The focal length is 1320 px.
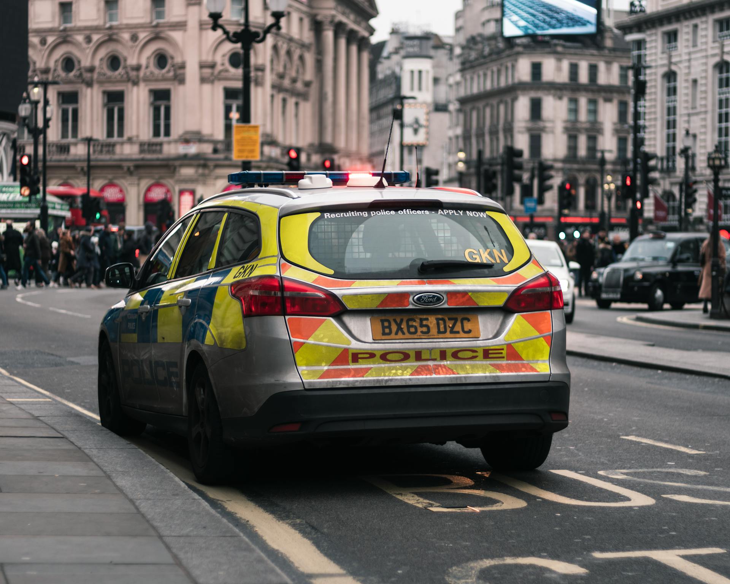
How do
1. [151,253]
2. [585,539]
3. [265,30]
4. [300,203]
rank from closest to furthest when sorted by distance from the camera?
[585,539]
[300,203]
[151,253]
[265,30]

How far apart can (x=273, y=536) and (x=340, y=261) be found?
1.54 m

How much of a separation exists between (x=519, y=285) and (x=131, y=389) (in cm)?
297

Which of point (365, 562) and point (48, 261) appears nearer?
point (365, 562)

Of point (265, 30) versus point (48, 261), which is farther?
point (48, 261)

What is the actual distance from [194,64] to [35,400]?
6675 cm

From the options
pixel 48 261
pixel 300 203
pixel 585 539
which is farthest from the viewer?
pixel 48 261

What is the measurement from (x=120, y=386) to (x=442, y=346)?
3.03 metres

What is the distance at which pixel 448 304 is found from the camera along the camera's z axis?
6.80m

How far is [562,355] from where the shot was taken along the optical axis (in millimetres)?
7164

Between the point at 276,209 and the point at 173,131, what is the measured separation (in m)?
71.1

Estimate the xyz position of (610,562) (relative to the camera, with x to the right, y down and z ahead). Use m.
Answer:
(1.02, 1.13, 5.48)

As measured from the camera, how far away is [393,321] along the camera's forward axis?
673 centimetres

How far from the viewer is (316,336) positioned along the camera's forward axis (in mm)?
6598

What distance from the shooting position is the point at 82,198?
5225 cm

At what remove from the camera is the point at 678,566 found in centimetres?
541

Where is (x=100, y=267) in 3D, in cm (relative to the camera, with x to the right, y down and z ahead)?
(-830, -76, 4128)

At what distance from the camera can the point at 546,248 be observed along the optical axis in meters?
25.0

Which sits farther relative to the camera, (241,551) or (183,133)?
(183,133)

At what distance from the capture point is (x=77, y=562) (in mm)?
4898

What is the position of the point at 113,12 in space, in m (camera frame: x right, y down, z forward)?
(-14.91, -16.56, 78.00)

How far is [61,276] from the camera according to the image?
4231 cm

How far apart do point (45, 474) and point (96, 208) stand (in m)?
45.4
